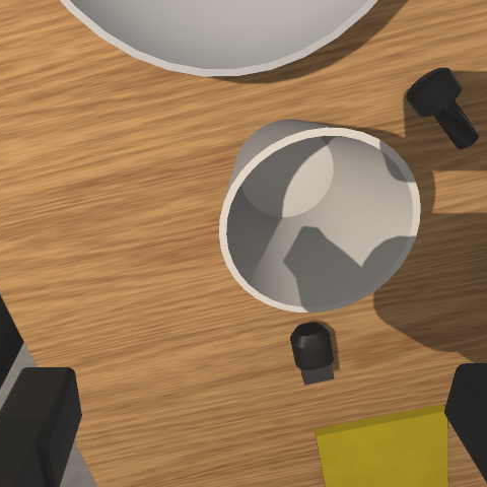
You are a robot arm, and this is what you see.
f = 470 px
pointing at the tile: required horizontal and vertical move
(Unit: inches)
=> The in-plane displacement between the gripper axis and the tile amounts to 4.9 inches to the right and 9.1 inches down.
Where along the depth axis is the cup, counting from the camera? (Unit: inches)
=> Looking through the camera, the cup is about 10.1 inches away.
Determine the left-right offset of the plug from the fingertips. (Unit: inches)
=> The sideways correction needed to align the end effector with the plug is 2.2 inches to the right.
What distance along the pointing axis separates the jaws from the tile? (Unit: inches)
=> Measured along the approach axis, the fingertips are short of the tile by 7.3 inches.
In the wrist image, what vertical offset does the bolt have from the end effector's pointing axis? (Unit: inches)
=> The gripper's vertical error to the bolt, expressed in its own frame, is 0.9 inches up.
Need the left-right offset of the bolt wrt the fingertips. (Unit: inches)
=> Relative to the jaws, the side-to-side position of the bolt is 4.1 inches to the right.
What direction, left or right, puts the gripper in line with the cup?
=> Aligning the TCP with the cup requires a shift to the right.
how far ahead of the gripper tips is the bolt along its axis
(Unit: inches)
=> Counting only the direction the gripper points, the bolt is ahead of the jaw tips by 6.5 inches.
